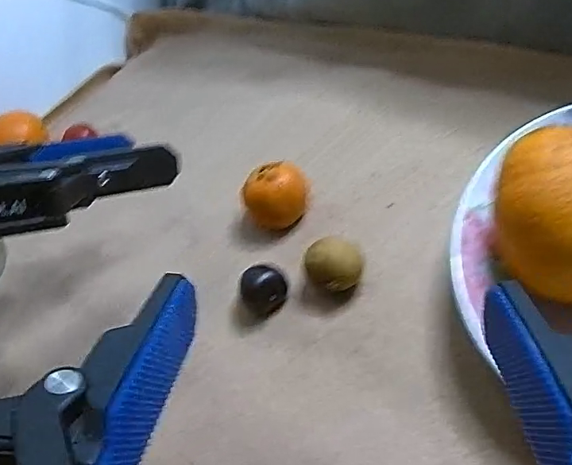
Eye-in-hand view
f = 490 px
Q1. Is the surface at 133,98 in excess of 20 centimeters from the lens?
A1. Yes

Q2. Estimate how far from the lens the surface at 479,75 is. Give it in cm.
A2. It's roughly 29.2 centimeters from the lens.

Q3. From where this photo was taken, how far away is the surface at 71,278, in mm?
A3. The surface at 71,278 sits about 303 millimeters away.

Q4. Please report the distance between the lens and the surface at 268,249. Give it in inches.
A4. I'd estimate 10.5 inches.

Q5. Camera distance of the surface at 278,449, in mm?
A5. Looks like 191 millimeters.

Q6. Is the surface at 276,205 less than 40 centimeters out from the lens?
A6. Yes

